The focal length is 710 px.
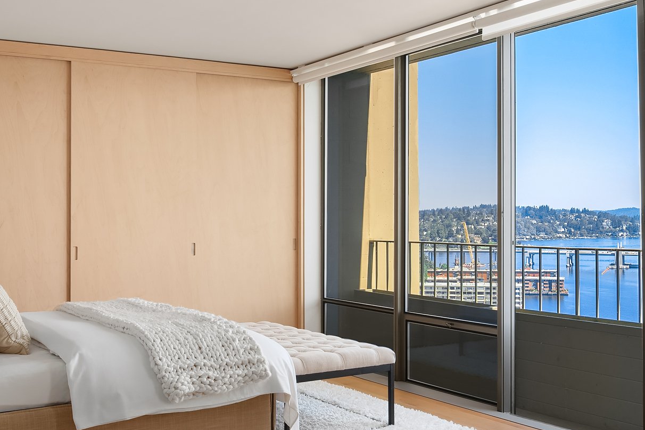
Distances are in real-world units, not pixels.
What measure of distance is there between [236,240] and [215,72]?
4.65 ft

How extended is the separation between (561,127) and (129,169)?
318 centimetres

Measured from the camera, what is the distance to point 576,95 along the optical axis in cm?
461

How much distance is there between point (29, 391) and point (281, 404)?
1.79 meters

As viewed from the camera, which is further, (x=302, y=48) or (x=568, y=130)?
(x=302, y=48)

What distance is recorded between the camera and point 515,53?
459cm

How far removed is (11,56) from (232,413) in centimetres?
328

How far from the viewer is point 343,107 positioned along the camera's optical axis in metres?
6.15

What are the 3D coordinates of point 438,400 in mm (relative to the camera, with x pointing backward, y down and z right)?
(-4772, 1233, 768)

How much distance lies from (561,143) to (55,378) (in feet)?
10.9

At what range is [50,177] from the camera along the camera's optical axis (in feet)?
17.1

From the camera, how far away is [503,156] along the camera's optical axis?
456 cm

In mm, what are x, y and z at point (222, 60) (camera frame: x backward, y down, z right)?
(-5869, -1280, -829)

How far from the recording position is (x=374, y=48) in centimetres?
532

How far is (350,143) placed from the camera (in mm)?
6052

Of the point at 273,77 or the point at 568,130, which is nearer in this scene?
the point at 568,130

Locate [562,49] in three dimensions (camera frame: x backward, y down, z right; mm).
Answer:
(-4702, -1078, 1557)

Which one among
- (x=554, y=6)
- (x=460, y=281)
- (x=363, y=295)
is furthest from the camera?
(x=363, y=295)

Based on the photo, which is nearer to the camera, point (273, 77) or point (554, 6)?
point (554, 6)

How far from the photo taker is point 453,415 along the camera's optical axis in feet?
14.3

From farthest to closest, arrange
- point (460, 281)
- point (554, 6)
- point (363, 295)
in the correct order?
point (363, 295), point (460, 281), point (554, 6)

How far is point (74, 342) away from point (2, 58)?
287cm

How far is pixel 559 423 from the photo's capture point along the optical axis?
432cm
